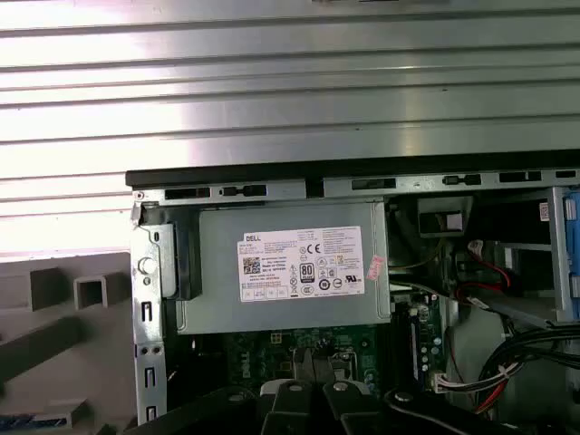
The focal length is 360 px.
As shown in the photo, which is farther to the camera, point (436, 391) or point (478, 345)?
point (478, 345)

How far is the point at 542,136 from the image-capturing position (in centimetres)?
39.2

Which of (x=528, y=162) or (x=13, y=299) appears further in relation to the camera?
(x=13, y=299)

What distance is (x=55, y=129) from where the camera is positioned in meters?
0.378

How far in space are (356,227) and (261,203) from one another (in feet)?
0.200

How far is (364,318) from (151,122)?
0.300 meters

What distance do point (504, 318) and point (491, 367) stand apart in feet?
0.152

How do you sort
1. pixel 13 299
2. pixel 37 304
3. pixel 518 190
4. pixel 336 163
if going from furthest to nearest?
pixel 13 299 → pixel 37 304 → pixel 518 190 → pixel 336 163

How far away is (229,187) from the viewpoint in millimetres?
213

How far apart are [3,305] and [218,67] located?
0.334 meters

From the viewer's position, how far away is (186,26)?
15.12 inches

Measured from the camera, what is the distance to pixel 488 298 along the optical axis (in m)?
0.295

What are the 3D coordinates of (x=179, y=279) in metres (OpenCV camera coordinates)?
(-0.065, 0.034, 0.210)

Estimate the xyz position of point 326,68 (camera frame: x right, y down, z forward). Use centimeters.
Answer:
(4.0, -16.6, 38.7)

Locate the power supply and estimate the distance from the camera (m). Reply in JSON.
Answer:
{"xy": [285, 262], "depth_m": 0.223}

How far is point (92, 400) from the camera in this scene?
0.364 metres

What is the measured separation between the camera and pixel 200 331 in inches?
8.68

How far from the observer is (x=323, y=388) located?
0.117 meters
